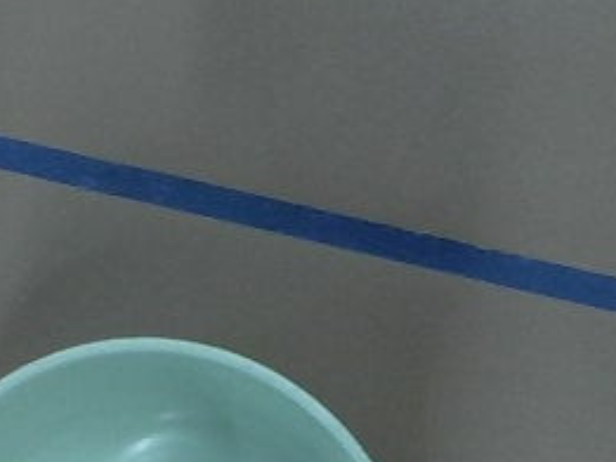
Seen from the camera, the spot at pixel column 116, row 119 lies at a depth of 0.33m.
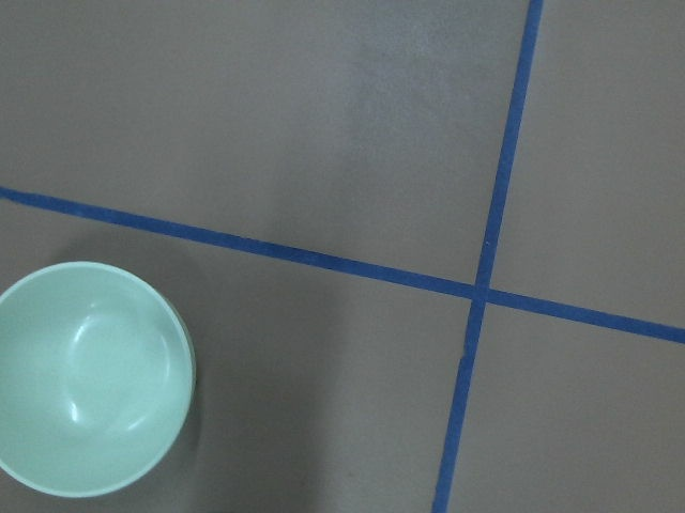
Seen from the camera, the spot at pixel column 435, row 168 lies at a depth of 0.35m.
